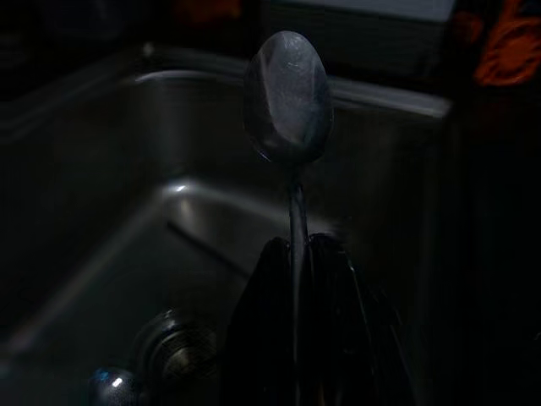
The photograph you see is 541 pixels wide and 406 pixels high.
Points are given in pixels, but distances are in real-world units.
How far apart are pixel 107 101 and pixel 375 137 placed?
0.297m

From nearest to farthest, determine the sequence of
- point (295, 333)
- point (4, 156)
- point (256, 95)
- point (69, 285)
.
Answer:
point (295, 333)
point (256, 95)
point (4, 156)
point (69, 285)

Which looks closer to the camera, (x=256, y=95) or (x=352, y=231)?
(x=256, y=95)

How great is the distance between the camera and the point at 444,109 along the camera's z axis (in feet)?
1.096

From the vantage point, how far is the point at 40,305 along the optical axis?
36.5 centimetres

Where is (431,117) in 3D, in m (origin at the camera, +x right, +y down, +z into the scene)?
(0.157, -0.083, 0.340)

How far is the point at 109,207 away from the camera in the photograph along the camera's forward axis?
42.7cm

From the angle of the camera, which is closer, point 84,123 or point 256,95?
point 256,95

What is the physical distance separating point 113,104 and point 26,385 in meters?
0.296

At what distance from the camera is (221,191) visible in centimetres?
49.6

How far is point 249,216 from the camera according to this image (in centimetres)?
48.7

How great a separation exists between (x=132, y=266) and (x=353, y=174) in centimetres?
29.7

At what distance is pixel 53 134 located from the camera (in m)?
0.332

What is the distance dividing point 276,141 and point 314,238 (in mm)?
43

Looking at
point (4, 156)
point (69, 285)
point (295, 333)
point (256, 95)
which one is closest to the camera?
point (295, 333)

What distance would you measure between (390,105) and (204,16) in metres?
0.271

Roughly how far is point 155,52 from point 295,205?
15.25 inches

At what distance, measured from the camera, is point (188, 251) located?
453 millimetres

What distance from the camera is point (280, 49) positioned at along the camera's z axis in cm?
12.9

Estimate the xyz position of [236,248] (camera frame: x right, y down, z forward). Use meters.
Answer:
(-0.049, 0.063, 0.458)

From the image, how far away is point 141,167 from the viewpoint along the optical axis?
45.0cm

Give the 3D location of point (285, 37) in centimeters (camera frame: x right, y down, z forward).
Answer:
(0.5, -6.2, 13.0)

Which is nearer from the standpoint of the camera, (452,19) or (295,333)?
(295,333)
